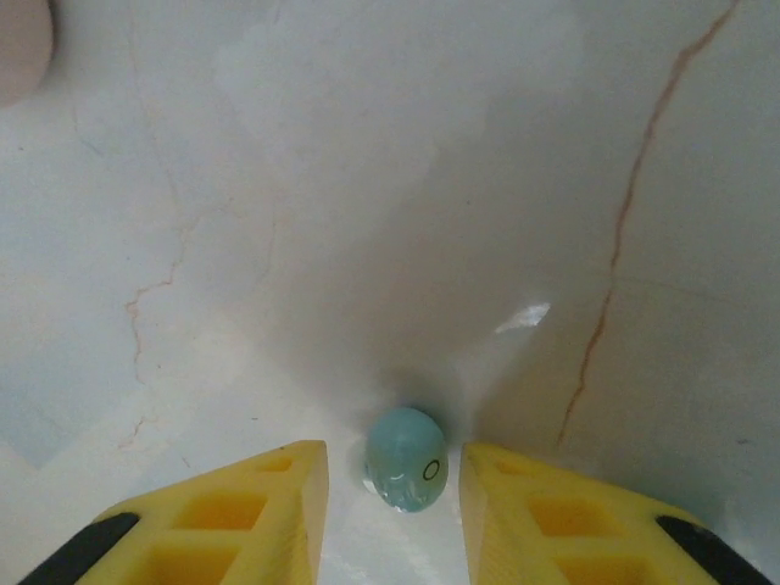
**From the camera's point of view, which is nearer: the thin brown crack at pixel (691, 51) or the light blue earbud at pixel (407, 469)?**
Looks like the thin brown crack.

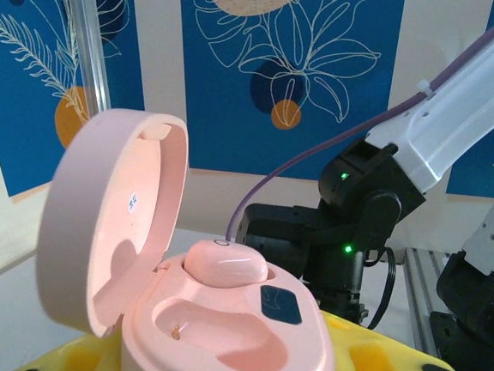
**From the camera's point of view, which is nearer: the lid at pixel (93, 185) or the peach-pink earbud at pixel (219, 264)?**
Looks like the lid.

